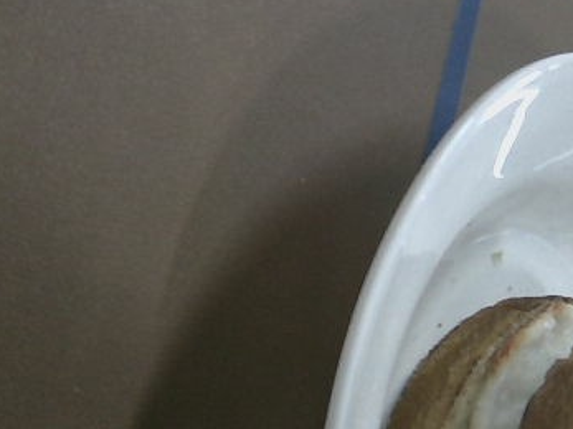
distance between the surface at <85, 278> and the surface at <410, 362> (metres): 0.08
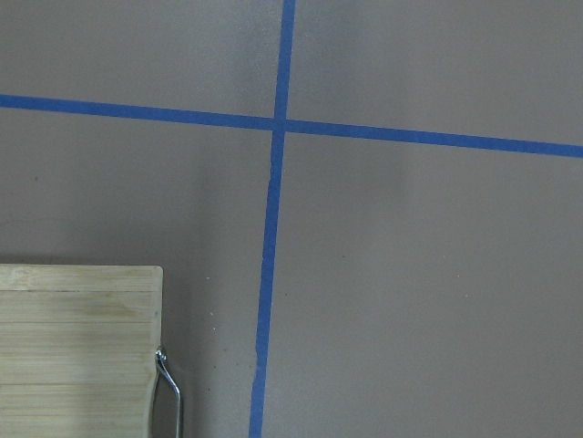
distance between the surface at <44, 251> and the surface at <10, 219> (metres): 0.04
